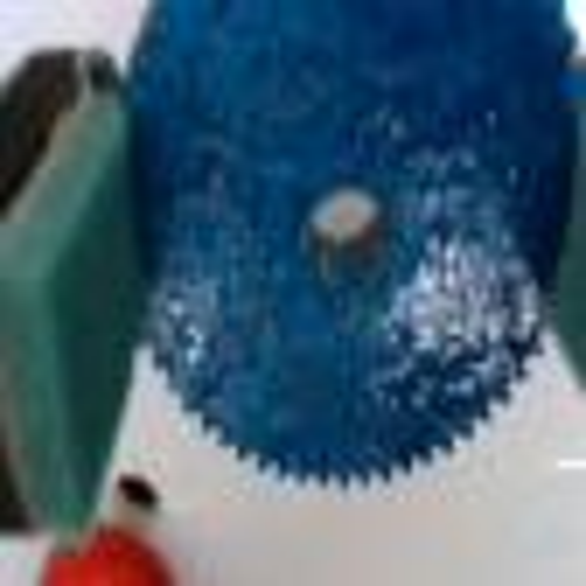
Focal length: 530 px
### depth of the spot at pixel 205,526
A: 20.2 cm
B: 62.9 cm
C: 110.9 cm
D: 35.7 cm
D: 35.7 cm

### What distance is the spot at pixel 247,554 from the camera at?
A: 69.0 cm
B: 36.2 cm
B: 36.2 cm

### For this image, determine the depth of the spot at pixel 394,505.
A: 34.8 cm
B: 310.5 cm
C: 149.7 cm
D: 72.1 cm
A: 34.8 cm

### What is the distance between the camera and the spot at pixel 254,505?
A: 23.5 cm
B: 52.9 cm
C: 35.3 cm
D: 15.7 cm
C: 35.3 cm

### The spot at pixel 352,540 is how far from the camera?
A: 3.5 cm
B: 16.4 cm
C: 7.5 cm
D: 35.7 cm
D: 35.7 cm

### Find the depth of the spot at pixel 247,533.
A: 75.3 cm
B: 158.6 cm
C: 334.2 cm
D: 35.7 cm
D: 35.7 cm

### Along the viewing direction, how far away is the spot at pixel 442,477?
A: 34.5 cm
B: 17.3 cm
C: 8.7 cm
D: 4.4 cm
A: 34.5 cm

